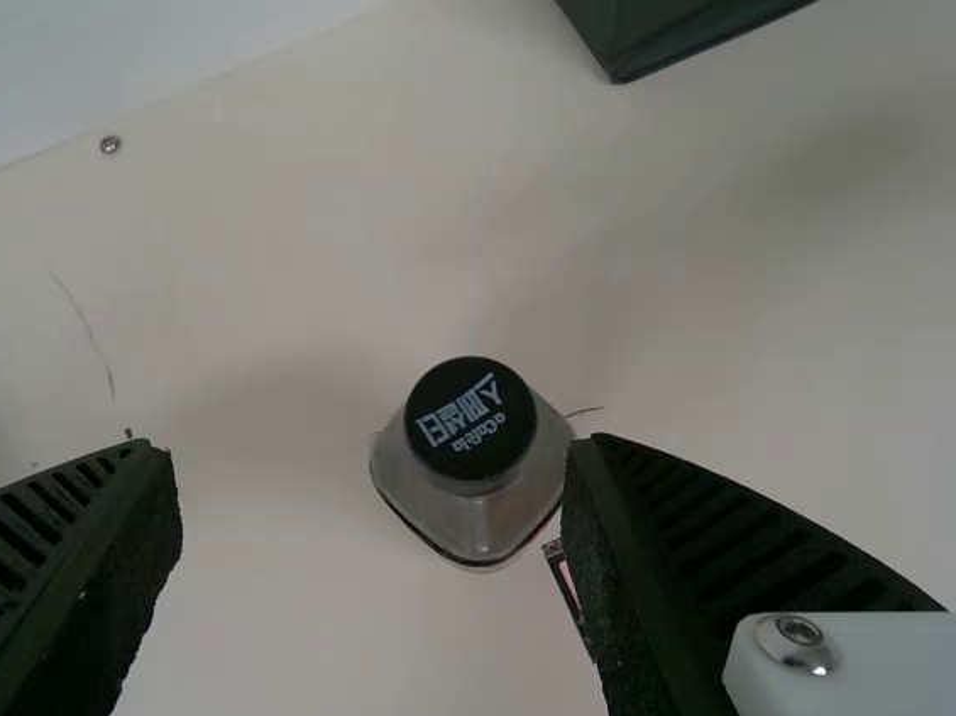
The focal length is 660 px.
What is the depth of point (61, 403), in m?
0.39
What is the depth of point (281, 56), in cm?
45.3
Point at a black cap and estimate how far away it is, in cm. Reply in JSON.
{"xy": [469, 413], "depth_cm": 19.2}
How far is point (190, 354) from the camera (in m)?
0.39
